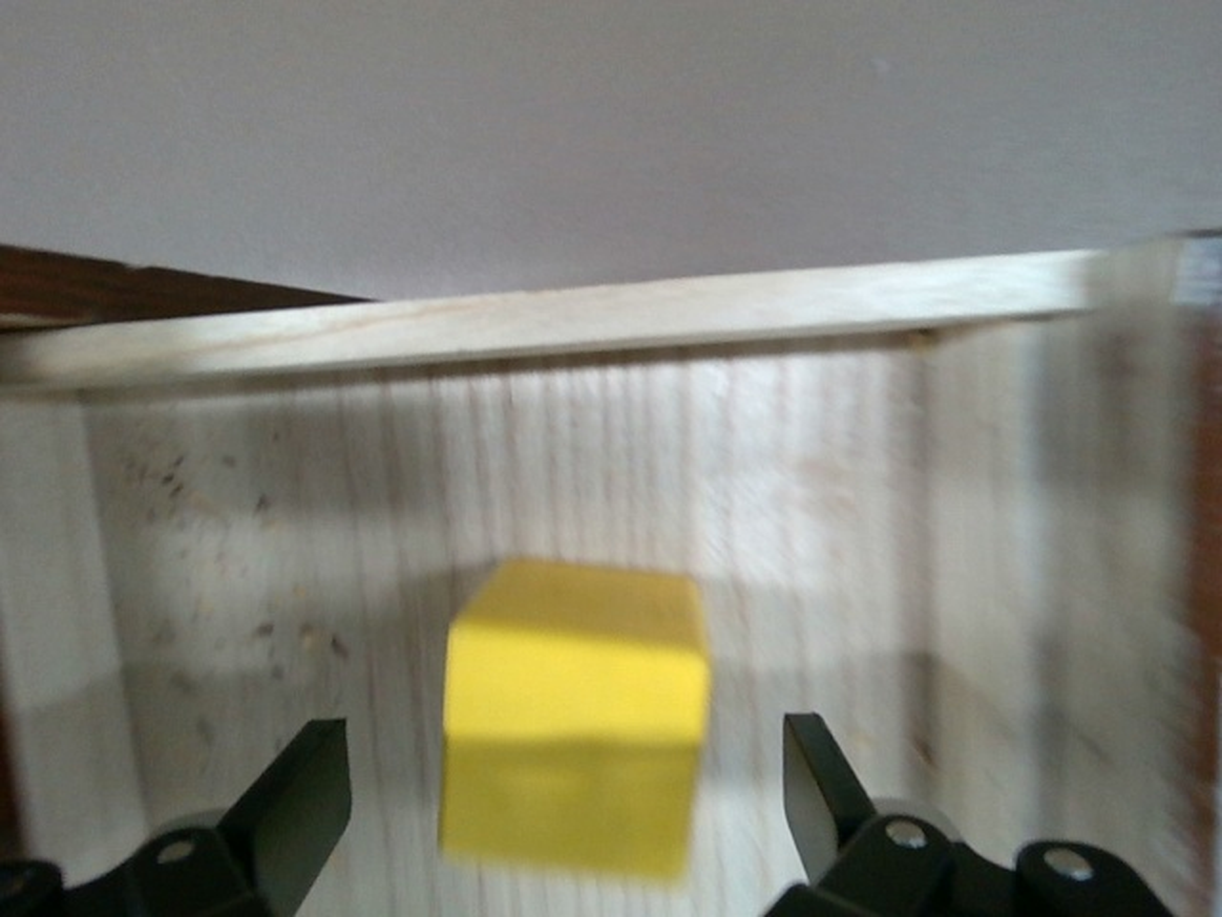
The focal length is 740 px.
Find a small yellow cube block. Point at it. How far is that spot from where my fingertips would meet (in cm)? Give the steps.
Where the fingertips would meet: at (567, 730), depth ≈ 16.4 cm
Small yellow cube block: at (573, 715), depth ≈ 15.0 cm
Ahead = object depth - fingertip depth = 15.0 - 16.4 = -1.4 cm
Right of the fingertips ≈ 0.2 cm
Down from the fingertips ≈ -0.8 cm
Straight-line distance = √(ahead² + right² + down²) = √((-1.4)² + 0.2² + (-0.8)²) = 1.6 cm
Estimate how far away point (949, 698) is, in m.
0.186
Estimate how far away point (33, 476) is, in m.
0.194
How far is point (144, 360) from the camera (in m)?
0.146
